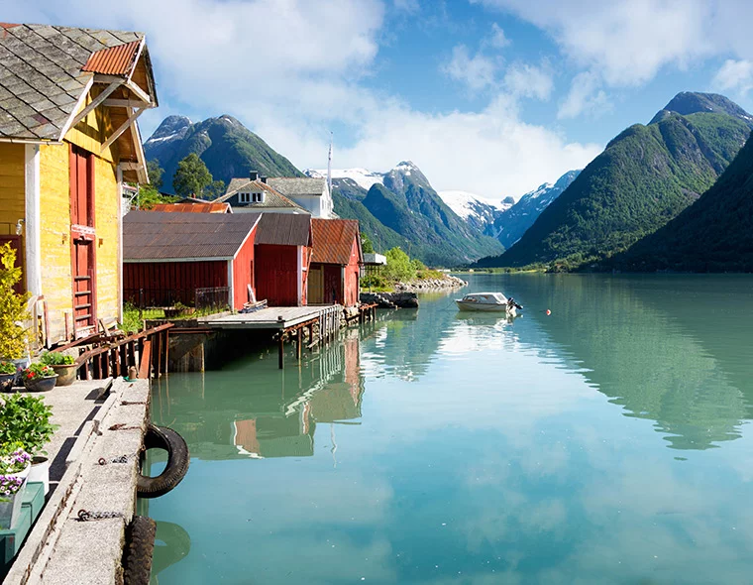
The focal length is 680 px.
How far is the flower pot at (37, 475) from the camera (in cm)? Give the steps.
Edge pixels: (45, 456), (45, 495)
Actual span ≈ 36.6 cm
Span in the image = 495 - 456 = 39 px
Distance from the camera = focal length × actual span / span in the image = 680 × 36.6 / 39 = 638.2 cm
